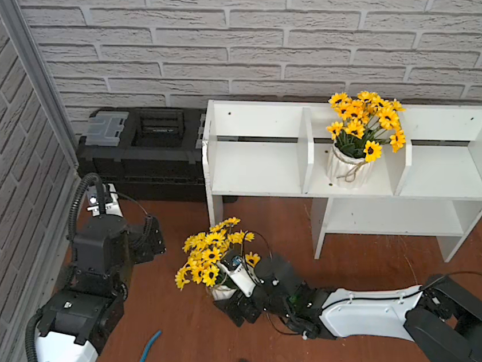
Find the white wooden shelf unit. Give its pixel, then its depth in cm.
(451, 159), 90.2 cm
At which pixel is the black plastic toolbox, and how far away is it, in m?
(134, 154), 1.016 m
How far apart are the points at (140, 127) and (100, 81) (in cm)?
17.8
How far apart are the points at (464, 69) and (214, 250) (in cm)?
78.2
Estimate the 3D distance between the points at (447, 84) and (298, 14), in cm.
43.8
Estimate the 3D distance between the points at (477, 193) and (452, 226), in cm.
12.7
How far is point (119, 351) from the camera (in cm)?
87.7
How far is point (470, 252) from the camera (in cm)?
104.6
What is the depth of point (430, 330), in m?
0.492
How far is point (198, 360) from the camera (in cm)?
87.3
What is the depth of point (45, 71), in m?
1.031
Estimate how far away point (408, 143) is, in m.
0.765
